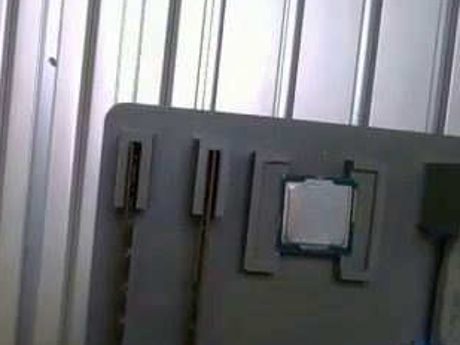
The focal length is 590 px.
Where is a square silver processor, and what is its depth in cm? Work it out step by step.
Location: (319, 204)
Edges: (315, 251), (318, 179)
Apparent size = √((318 - 315)² + (251 - 179)²) = 72 px
Real size ≈ 3.4 cm
Distance from the camera = focal length × real size / apparent size = 590 × 3.4 / 72 = 27.9 cm
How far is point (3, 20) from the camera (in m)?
0.284
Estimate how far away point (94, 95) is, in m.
0.287
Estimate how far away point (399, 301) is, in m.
0.289
